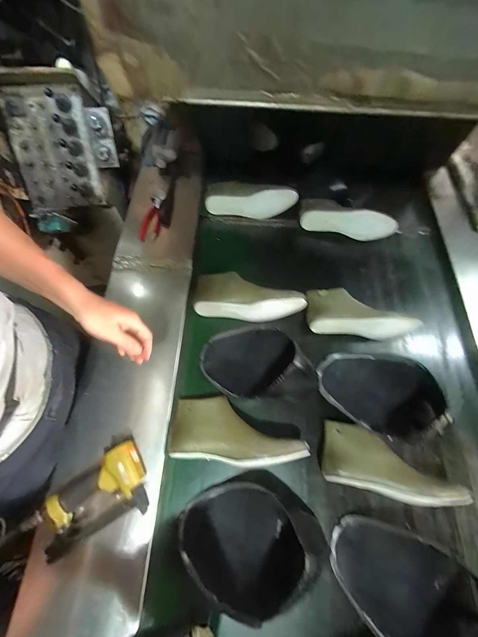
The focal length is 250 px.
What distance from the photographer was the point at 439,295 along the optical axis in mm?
823

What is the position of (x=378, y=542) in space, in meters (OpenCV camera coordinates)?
(0.288, 0.462, 0.513)

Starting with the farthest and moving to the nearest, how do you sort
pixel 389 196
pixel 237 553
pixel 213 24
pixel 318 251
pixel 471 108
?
pixel 389 196 > pixel 318 251 > pixel 237 553 > pixel 471 108 > pixel 213 24

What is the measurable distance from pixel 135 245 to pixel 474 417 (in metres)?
1.155

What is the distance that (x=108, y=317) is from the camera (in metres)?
0.379

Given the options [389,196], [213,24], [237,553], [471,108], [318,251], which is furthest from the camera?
[389,196]

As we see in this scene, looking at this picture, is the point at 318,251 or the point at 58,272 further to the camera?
the point at 318,251

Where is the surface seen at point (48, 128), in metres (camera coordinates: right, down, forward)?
(-0.626, -0.625, 0.820)

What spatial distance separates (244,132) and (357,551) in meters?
1.193

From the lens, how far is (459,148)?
1.082 m

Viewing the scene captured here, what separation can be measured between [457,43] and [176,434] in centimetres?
78.9

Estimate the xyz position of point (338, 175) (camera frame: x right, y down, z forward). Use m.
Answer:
(0.325, -0.469, 0.815)

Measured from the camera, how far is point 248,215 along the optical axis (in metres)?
0.831

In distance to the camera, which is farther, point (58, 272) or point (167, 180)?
point (167, 180)

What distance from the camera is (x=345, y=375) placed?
2.062 ft

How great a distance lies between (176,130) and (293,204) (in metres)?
0.554

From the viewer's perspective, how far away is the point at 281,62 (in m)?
0.357

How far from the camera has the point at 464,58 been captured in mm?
380

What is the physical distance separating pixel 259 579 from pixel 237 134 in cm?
122.0

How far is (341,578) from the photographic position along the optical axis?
48.0 centimetres

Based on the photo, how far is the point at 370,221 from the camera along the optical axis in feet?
2.439

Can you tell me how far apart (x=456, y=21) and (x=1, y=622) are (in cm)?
123.2
